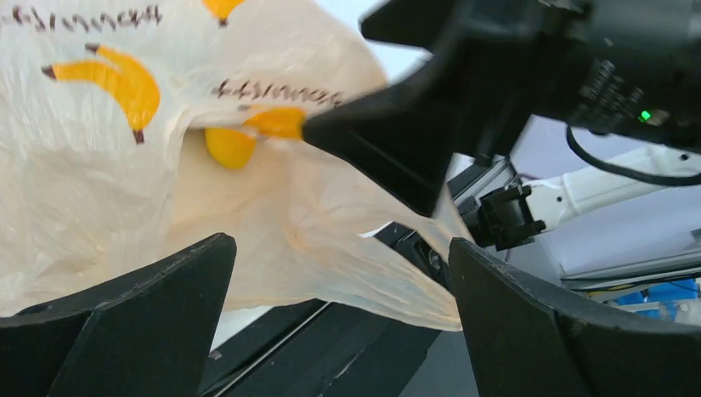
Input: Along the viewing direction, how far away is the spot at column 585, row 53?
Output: about 4.9 in
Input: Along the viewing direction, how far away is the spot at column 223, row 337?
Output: about 13.0 in
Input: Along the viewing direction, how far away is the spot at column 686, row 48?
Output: about 4.6 in
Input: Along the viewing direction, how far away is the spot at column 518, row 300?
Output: about 3.4 in
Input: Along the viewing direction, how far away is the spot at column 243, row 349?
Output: about 13.3 in
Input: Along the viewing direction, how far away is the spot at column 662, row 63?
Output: about 4.7 in
